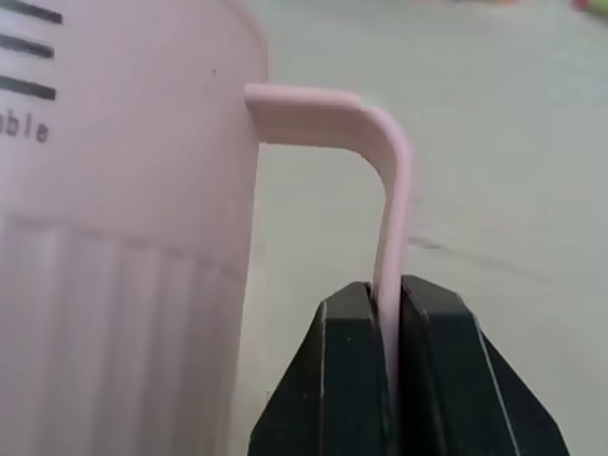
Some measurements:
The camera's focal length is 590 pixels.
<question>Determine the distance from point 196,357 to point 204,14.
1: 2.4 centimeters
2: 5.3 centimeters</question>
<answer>2</answer>
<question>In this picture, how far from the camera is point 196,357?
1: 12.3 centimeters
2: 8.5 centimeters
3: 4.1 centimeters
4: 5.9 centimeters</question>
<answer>2</answer>
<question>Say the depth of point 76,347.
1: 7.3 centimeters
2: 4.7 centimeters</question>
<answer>1</answer>
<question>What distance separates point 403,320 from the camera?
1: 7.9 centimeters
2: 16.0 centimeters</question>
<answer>1</answer>
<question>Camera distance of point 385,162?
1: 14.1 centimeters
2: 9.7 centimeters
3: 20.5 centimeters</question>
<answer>2</answer>
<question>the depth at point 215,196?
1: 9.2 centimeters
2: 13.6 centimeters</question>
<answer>1</answer>
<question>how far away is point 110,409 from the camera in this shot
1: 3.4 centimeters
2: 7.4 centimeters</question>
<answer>2</answer>
